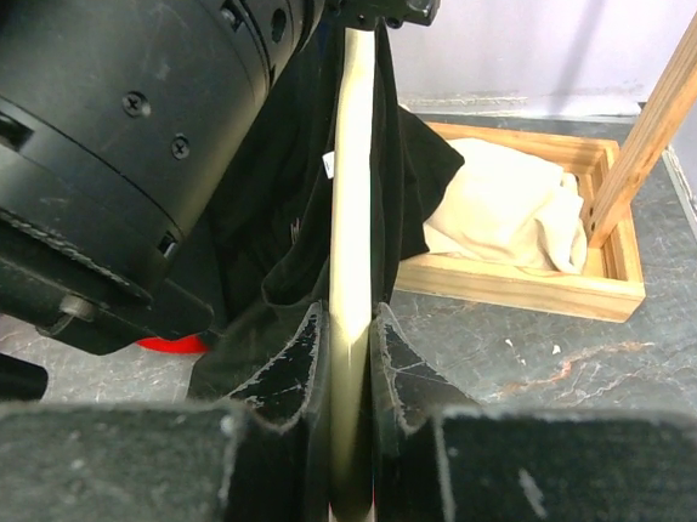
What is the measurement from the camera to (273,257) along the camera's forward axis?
1.563 ft

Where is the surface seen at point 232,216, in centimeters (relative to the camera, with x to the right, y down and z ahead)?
(-10.2, -3.9, 41.8)

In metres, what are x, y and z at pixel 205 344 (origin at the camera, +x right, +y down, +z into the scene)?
(-0.137, 0.080, 0.456)

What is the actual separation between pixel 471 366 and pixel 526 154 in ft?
0.92

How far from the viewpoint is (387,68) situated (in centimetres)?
21.5

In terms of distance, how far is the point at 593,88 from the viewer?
2.254 feet

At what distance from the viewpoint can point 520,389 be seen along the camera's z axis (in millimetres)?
454

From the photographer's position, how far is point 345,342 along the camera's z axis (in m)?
0.12

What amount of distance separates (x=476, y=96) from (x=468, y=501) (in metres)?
0.75

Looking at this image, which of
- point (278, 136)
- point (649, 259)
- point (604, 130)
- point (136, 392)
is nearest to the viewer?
point (278, 136)

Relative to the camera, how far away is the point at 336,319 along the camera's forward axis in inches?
4.97

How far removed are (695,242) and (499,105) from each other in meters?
0.32

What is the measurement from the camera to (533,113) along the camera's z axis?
0.71 metres

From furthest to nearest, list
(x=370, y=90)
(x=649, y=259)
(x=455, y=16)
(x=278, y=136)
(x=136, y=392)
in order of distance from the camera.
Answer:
1. (x=455, y=16)
2. (x=649, y=259)
3. (x=136, y=392)
4. (x=278, y=136)
5. (x=370, y=90)

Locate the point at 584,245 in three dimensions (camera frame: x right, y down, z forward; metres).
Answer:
(0.262, -0.017, 0.519)

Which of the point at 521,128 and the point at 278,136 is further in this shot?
the point at 521,128

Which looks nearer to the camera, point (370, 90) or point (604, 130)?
point (370, 90)

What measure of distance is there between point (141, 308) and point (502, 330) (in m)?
0.44

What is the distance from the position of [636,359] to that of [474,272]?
0.606 ft

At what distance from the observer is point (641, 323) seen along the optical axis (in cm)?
48.9

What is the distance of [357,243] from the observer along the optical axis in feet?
0.45

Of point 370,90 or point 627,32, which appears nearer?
point 370,90

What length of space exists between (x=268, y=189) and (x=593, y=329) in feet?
1.18
